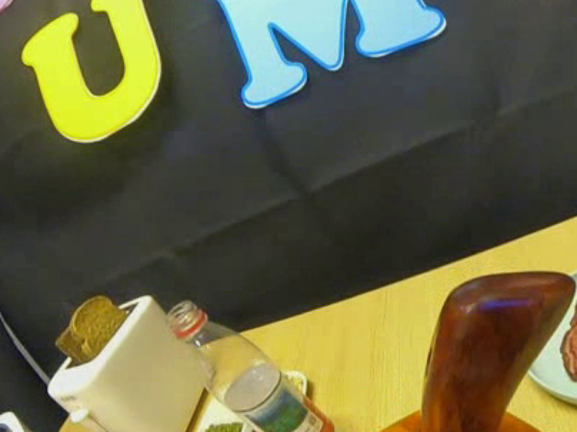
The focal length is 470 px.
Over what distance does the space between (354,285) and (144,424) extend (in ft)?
1.548

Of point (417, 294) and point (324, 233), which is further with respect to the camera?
point (324, 233)

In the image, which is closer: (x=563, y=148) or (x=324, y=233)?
(x=563, y=148)

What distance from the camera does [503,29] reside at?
0.605 metres

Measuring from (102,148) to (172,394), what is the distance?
1.755ft

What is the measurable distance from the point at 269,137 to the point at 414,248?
1.081ft

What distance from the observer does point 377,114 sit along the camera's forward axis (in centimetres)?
70.8

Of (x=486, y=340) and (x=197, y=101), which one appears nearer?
(x=486, y=340)

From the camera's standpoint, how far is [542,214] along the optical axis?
0.689 meters

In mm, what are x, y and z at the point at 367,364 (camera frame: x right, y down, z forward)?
(84, 198, 516)

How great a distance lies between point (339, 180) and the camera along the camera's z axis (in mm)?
764

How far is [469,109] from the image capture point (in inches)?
26.14

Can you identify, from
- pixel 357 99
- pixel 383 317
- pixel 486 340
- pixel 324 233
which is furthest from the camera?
pixel 324 233

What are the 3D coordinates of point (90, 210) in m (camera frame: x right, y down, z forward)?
(-0.426, -0.013, 0.910)

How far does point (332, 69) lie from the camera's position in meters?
0.705

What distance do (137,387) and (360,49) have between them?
2.082 feet

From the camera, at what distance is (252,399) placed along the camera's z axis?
1.159ft

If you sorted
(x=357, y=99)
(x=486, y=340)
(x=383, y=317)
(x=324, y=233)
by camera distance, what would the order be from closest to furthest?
(x=486, y=340), (x=383, y=317), (x=357, y=99), (x=324, y=233)

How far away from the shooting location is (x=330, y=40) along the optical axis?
69.3cm

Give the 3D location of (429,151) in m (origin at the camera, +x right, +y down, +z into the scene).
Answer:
(0.221, -0.117, 0.706)

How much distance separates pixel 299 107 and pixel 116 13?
44.1cm

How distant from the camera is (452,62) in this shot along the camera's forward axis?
0.647 metres

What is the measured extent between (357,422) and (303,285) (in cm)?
43.6
